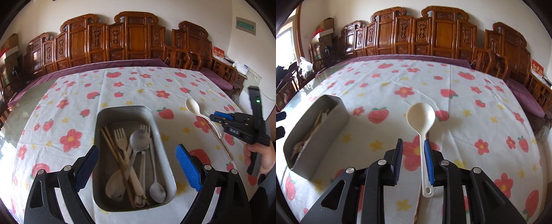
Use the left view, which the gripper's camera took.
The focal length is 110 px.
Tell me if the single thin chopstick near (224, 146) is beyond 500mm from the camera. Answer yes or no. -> No
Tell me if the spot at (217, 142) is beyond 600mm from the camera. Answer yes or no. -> No
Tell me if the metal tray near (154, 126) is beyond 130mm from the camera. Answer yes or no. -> Yes
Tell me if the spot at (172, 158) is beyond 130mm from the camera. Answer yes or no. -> Yes
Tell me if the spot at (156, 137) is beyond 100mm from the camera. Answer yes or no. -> Yes
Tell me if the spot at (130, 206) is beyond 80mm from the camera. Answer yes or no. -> Yes
